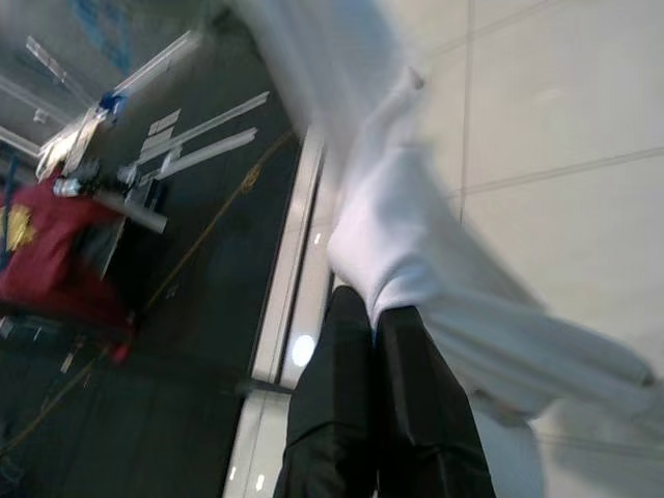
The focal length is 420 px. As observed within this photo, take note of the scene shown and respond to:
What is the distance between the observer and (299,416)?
0.07m

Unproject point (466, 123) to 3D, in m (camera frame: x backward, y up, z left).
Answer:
(-1.143, 0.342, -0.361)

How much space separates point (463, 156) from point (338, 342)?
1108 millimetres

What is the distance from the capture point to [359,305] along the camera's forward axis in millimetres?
85

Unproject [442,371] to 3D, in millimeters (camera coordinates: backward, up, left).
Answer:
(-71, -21, -18)

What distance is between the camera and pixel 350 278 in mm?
96

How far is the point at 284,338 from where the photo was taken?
113.3cm

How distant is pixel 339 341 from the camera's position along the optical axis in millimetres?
74

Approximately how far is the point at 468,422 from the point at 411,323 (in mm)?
19

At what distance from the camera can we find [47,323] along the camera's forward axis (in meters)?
0.60

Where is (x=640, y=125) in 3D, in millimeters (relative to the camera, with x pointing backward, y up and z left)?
(-877, 261, -647)

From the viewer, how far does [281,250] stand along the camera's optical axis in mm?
1302

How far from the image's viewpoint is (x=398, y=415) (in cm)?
6.5

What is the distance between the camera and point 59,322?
0.58 metres
